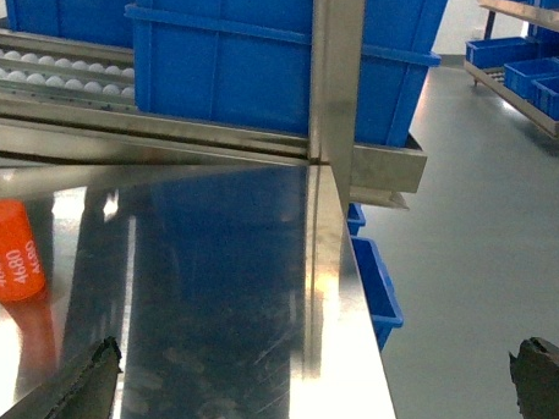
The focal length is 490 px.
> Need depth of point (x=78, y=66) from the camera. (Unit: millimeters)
about 1089 millimetres
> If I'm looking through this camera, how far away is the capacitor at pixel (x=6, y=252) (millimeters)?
about 417 millimetres
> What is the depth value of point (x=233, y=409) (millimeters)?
about 336 millimetres
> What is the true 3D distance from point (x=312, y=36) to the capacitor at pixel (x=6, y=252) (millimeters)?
about 470 millimetres
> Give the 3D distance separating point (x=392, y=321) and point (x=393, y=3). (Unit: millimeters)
about 640 millimetres
